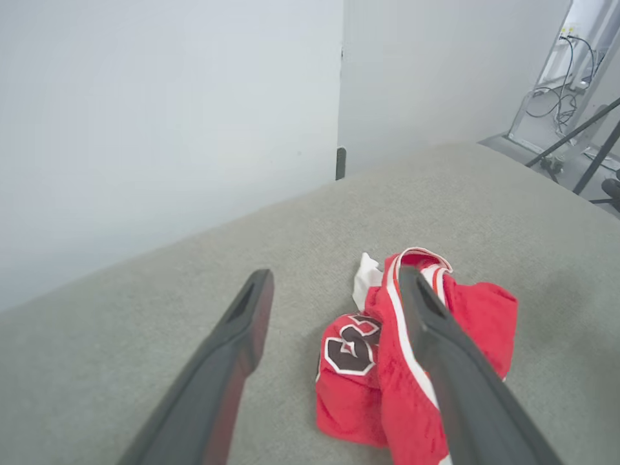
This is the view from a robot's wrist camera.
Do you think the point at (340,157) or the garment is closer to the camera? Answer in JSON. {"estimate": "garment"}
